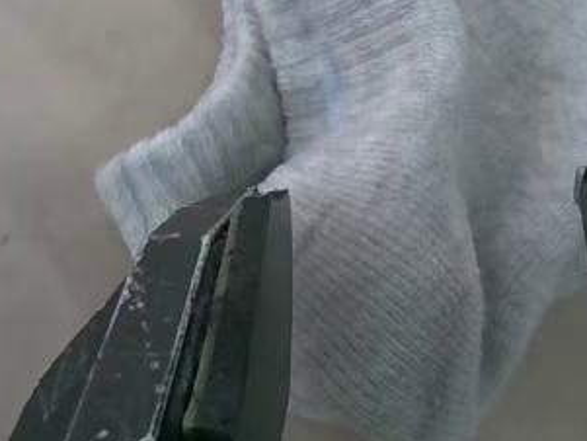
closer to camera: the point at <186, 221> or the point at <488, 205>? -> The point at <186, 221>.
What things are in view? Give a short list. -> Grey ribbed knit fabric like a sock, dark gripper jaws, plain brownish-grey surface
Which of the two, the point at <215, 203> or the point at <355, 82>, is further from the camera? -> The point at <355, 82>.
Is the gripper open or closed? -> Open
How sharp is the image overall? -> The image is somewhat soft and slightly blurry, though larger textures can still be made out.
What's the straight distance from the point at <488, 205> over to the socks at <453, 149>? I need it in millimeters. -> 19 millimetres.
